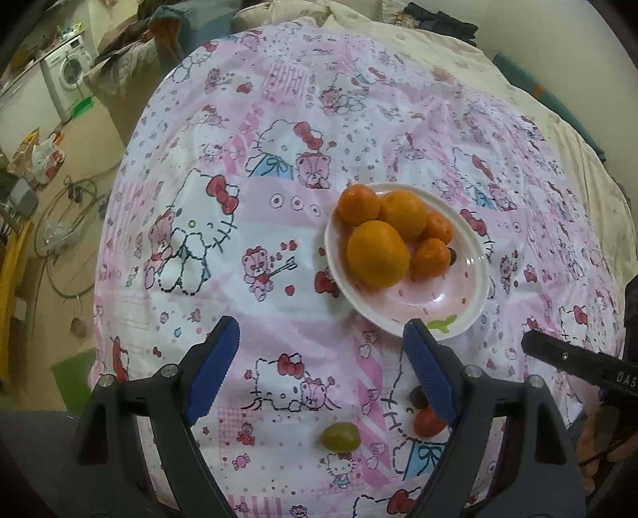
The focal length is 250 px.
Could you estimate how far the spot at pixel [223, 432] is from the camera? 14.8 cm.
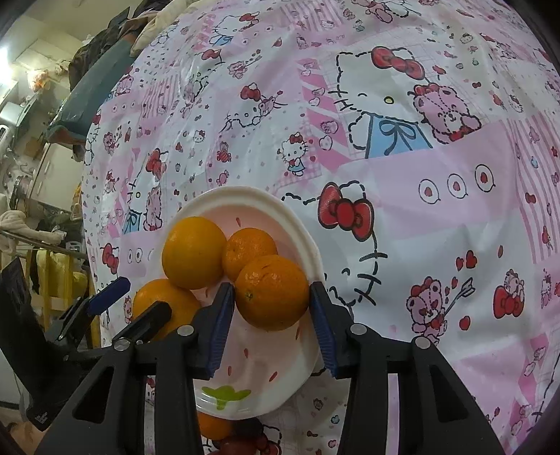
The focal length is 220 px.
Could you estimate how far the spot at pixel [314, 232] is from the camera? 15.2 cm.
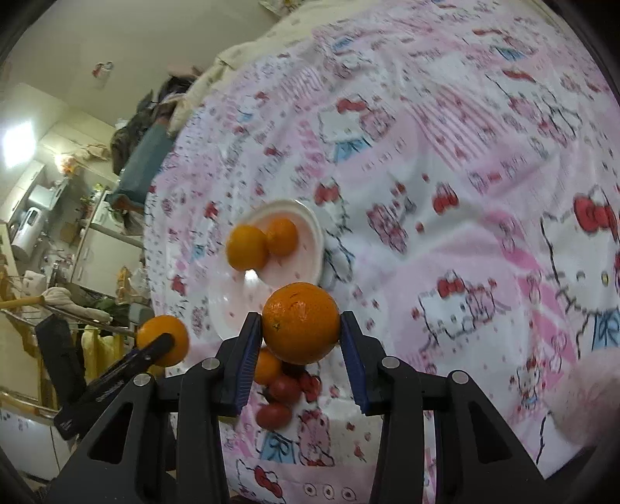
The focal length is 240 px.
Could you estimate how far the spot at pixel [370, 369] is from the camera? 7.6 cm.
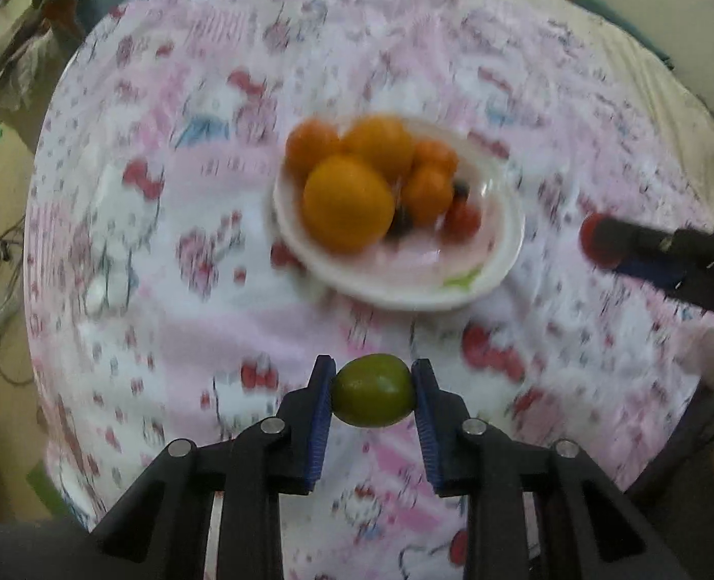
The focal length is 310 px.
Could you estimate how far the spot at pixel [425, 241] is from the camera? 24.1 cm.
